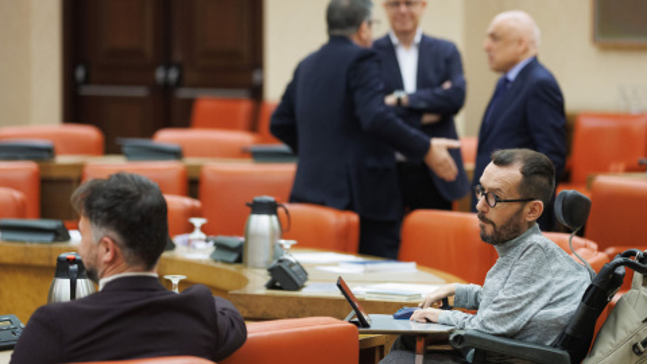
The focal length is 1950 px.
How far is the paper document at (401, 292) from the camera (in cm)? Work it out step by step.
Endpoints: (352, 288), (434, 290)
True span ≈ 24.1 cm
Span in the image = √((434 - 352)² + (290 - 288)²) = 82 px
Depth = focal length × true span / span in the image = 1950 × 24.1 / 82 = 573.1 cm
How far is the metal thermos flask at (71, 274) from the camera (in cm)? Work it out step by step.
Endpoints: (68, 252), (68, 301)
True span ≈ 12.5 cm
Span in the image = 301 - 252 = 49 px
Depth = focal length × true span / span in the image = 1950 × 12.5 / 49 = 497.4 cm
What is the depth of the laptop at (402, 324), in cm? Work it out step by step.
Endpoints: (336, 282), (451, 333)
True span ≈ 31.1 cm
Span in the image = √((451 - 336)² + (333 - 282)²) = 126 px
Depth = focal length × true span / span in the image = 1950 × 31.1 / 126 = 481.3 cm
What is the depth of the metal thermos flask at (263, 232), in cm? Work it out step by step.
Endpoints: (269, 196), (264, 268)
True span ≈ 25.2 cm
Span in the image = √((269 - 264)² + (268 - 196)²) = 72 px
Depth = focal length × true span / span in the image = 1950 × 25.2 / 72 = 682.5 cm
